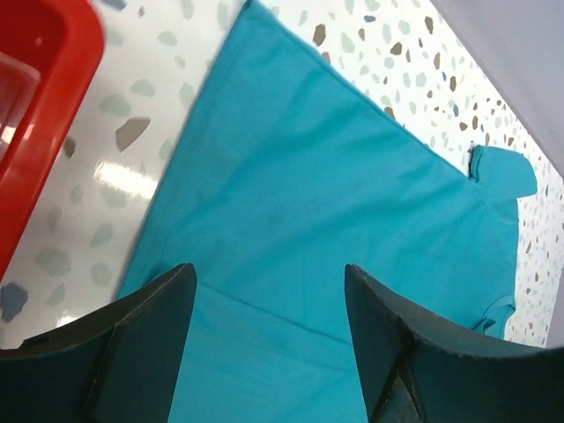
Prompt: What is the direct line distance between the spot at pixel (483, 26) and the spot at pixel (60, 24), in inches? Round it. Number only.
Response: 19

Prompt: What is the direct line distance between the spot at pixel (332, 43) and the spot at pixel (472, 63), in inches? Round it. Number only.
Response: 10

Prompt: What is the direct line distance between the spot at pixel (204, 88) and the spot at pixel (367, 212), in inches? Round it. Number only.
Response: 8

